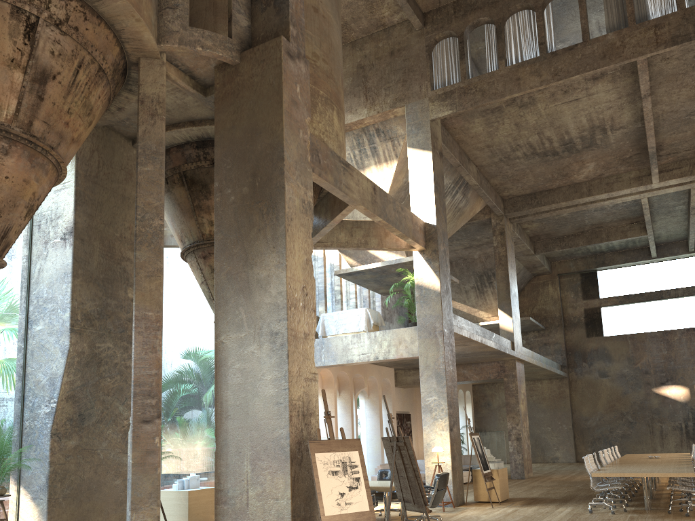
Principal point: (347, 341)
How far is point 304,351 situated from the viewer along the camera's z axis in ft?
23.0

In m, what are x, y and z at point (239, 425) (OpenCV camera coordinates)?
(-1.25, 0.98, 6.95)

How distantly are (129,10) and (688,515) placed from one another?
440 inches

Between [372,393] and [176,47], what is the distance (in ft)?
45.6

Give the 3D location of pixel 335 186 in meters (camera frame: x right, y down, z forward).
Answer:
(-0.20, -2.61, 10.03)

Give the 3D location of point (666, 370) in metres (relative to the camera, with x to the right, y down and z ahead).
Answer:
(13.77, 1.25, 25.78)

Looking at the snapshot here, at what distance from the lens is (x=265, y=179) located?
721 cm

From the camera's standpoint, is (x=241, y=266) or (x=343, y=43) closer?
(x=241, y=266)

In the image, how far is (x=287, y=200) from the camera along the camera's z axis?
705 centimetres

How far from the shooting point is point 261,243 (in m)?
7.11

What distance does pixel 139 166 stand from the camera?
7.23 m

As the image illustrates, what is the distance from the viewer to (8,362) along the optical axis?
126 ft

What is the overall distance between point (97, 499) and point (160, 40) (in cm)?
635

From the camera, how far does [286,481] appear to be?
654 centimetres

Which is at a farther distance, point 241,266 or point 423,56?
point 423,56

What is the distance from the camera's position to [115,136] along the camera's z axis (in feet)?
30.8

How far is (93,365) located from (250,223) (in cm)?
340

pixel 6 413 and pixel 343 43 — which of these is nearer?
pixel 343 43

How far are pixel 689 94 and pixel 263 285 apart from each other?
42.2ft

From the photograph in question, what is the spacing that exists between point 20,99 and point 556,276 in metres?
25.6

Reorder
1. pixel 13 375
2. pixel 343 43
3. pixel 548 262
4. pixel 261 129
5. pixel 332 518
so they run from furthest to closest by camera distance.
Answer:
pixel 13 375 → pixel 548 262 → pixel 343 43 → pixel 261 129 → pixel 332 518

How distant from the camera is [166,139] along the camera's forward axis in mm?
9503

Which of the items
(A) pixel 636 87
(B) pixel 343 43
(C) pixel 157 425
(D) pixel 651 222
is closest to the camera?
(C) pixel 157 425
